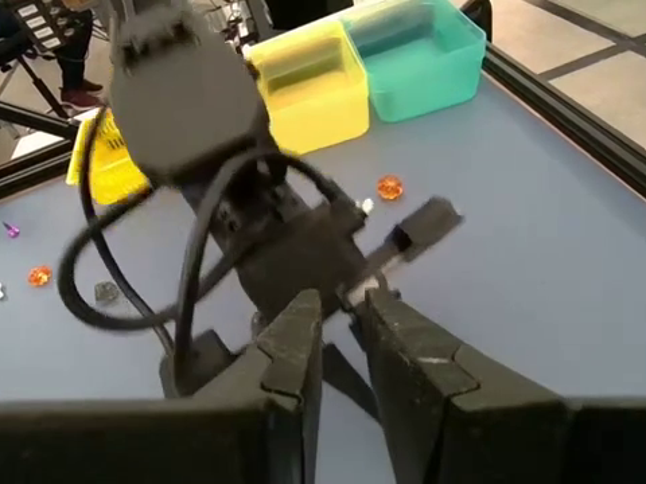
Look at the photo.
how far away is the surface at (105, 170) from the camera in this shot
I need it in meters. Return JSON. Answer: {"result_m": 0.494}
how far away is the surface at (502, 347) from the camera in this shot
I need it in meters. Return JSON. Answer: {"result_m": 0.303}
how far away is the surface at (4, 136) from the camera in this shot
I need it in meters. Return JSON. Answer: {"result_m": 2.509}
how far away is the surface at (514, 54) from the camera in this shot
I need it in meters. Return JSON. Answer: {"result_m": 2.030}
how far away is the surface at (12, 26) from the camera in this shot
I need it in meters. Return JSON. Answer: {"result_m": 2.156}
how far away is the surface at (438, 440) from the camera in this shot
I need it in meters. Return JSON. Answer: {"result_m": 0.064}
